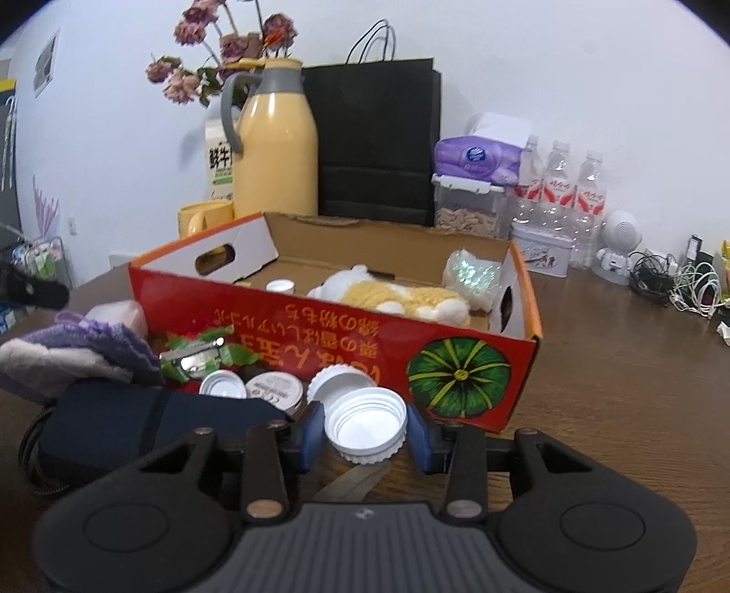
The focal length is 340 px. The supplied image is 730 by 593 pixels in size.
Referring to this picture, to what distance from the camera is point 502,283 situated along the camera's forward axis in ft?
1.071

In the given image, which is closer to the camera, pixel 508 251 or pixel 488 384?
pixel 488 384

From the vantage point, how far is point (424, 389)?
0.652 feet

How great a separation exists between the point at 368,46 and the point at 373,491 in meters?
0.733

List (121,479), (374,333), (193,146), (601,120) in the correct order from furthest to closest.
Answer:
1. (193,146)
2. (601,120)
3. (374,333)
4. (121,479)

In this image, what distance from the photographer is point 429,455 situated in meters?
0.096

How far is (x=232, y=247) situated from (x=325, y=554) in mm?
394

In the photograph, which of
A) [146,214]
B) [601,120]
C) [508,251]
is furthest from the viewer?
[146,214]

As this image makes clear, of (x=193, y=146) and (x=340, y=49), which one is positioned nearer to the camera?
(x=340, y=49)

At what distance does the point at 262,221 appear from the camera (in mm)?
427

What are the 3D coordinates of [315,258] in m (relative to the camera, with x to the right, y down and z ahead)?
(-0.068, -0.094, 0.442)

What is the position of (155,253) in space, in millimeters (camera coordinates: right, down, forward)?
(-202, -73, 276)

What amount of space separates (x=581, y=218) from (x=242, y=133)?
57.4cm

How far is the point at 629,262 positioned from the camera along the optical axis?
0.490 metres

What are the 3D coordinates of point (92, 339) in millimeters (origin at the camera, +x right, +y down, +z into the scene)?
(-140, 5, 132)

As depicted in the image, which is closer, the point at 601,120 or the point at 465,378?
the point at 465,378

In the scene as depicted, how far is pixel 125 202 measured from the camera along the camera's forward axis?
908 millimetres

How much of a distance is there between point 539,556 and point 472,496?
0.022 metres

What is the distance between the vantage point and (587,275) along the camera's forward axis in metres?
0.511

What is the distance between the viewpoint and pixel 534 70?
16.90 inches

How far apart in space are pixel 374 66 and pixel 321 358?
1.674 feet

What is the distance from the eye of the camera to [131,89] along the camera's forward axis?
0.695 m

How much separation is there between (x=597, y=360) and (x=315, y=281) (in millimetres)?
326
